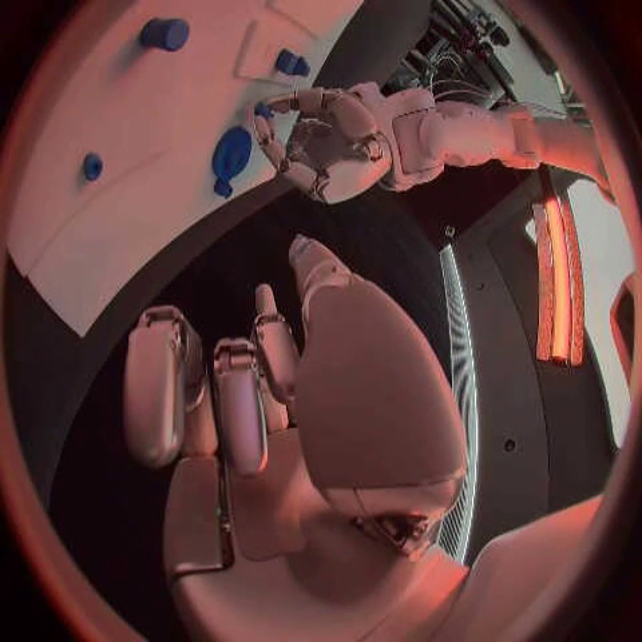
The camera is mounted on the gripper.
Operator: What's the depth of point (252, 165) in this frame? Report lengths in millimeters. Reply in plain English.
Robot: Looks like 239 millimeters.
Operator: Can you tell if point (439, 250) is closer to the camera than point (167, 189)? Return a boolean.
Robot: False
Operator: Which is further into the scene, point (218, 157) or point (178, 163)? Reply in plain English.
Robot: Point (218, 157) is further.
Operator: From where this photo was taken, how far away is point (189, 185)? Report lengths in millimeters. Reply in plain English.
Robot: I'd estimate 156 millimeters.
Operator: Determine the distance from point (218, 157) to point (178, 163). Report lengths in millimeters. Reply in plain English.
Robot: It comes to 52 millimeters.
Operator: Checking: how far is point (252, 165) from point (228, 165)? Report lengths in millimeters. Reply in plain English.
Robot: Close to 78 millimeters.
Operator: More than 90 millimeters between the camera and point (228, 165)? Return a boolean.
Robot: True
